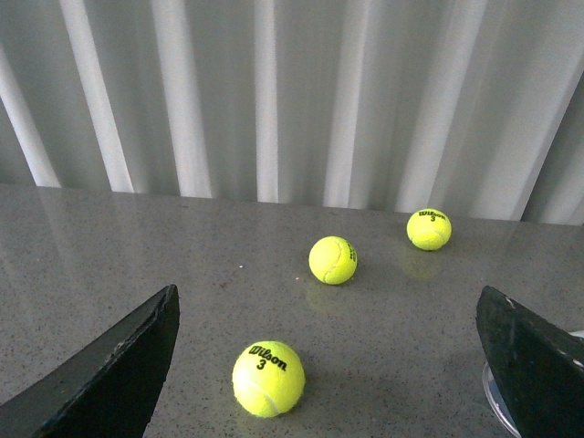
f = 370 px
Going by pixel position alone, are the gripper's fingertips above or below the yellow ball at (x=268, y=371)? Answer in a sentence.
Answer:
In the photo, the gripper's fingertips are above the yellow ball at (x=268, y=371).
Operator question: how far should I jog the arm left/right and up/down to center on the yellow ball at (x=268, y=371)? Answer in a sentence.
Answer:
For the TCP to aim directly at the yellow ball at (x=268, y=371), the required in-plane correction is 29 mm left and 205 mm down.
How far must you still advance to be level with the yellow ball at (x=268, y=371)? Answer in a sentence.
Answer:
The axial distance from the jaws to the yellow ball at (x=268, y=371) is 136 mm.
